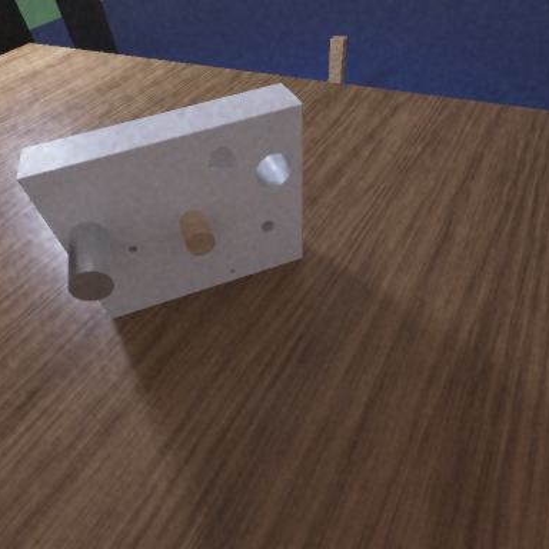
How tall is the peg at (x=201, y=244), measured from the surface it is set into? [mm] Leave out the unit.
23
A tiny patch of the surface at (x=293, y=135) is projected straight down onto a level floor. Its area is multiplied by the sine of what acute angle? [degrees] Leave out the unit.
0
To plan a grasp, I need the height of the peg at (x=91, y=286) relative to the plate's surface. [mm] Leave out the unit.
43
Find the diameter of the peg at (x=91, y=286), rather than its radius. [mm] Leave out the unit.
23
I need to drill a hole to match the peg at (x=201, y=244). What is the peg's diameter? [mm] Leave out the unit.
18
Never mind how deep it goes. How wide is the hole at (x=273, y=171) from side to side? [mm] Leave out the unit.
24
